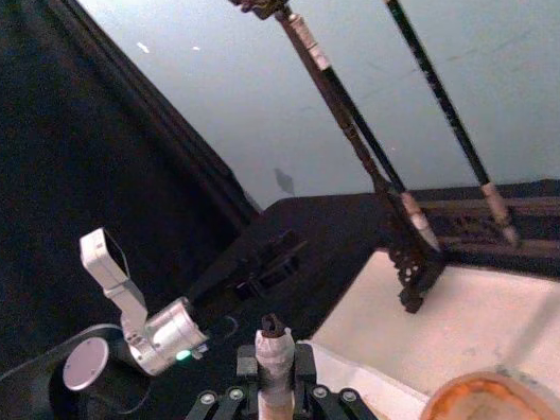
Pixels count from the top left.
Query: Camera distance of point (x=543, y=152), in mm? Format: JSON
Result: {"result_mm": 484}
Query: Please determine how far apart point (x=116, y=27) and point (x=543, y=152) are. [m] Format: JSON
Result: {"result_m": 0.850}
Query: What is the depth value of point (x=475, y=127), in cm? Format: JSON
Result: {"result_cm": 52.0}
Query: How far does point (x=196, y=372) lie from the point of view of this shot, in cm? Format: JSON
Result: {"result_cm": 64.1}
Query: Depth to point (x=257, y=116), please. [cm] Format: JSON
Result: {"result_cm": 81.6}
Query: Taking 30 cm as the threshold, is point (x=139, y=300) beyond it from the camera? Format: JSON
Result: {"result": true}
